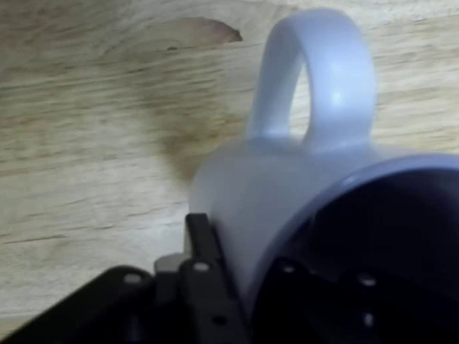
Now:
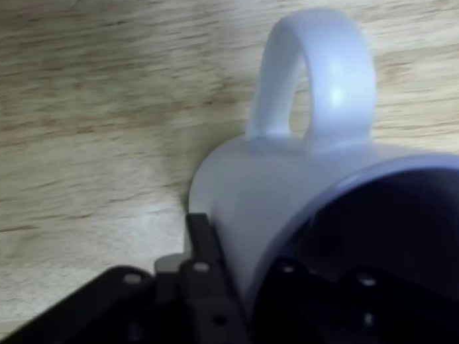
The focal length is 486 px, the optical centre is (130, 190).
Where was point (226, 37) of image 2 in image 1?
[229, 82]
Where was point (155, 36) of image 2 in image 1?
[169, 81]
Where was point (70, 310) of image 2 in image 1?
on the gripper
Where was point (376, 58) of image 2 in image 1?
hidden
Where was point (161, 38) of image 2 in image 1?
[175, 83]
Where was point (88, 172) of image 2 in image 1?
[111, 192]
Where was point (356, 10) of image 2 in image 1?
hidden
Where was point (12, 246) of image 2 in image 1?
[47, 252]
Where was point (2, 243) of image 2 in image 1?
[38, 249]
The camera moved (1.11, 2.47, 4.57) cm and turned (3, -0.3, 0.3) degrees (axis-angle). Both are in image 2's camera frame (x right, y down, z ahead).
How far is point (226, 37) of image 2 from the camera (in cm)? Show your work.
Same point in image 1: (229, 82)
Lens distortion: small
With the camera's turn undone = (229, 82) rotated by (-3, 0.3, -0.3) degrees = (230, 108)
Disparity in y = 108 - 37 = 71 px
Pixels from centre = 108 - 190 = -82 px
Depth = (focal length * move down - pixels from centre * move ahead) / disparity = (486 * 2.47 - (-82) * 4.57) / 71 = (1200.42 - (-374.74)) / 71 = 1575.16 / 71 = 22.2 cm
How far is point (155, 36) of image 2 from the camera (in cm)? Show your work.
Same point in image 1: (169, 81)
Lens distortion: small
With the camera's turn undone = (169, 81) rotated by (-3, 0.3, -0.3) degrees = (171, 107)
Disparity in y = 107 - 36 = 71 px
Pixels from centre = 107 - 190 = -83 px
Depth = (focal length * move down - pixels from centre * move ahead) / disparity = (486 * 2.47 - (-83) * 4.57) / 71 = (1200.42 - (-379.31)) / 71 = 1579.73 / 71 = 22.2 cm
